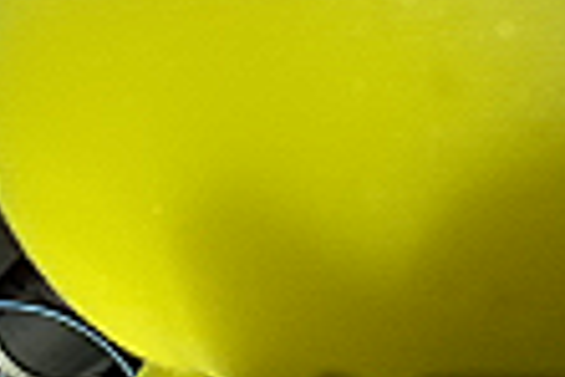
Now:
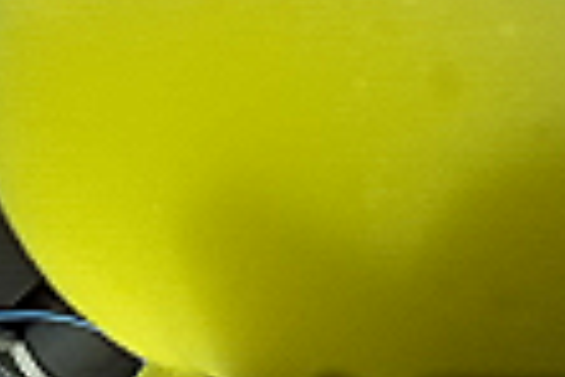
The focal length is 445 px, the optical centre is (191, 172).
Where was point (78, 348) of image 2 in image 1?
[46, 337]
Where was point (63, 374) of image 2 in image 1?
[32, 363]
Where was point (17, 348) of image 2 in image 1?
out of view
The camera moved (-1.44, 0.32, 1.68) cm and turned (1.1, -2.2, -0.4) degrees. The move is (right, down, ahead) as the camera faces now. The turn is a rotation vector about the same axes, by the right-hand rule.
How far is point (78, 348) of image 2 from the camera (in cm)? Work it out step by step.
Match in image 1: (46, 337)
Lens distortion: small
Corrected for the turn = (46, 337) rotated by (-1.1, 2.2, 0.4) degrees = (63, 344)
Parallax in x = 63 − 78 = -15 px
Pixels from centre = 63 − 191 = -128 px
Depth = (focal length × move right − pixels from centre × move ahead) ÷ parallax = (445 × (-1.44) − (-128) × 1.68) ÷ (-15) = (-640.8 − (-215.04)) ÷ (-15) = -425.76 ÷ (-15) = 28.4 cm
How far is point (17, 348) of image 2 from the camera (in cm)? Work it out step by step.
Match in image 1: out of view, so can't triangulate
Estimated depth ≈ 29.9 cm
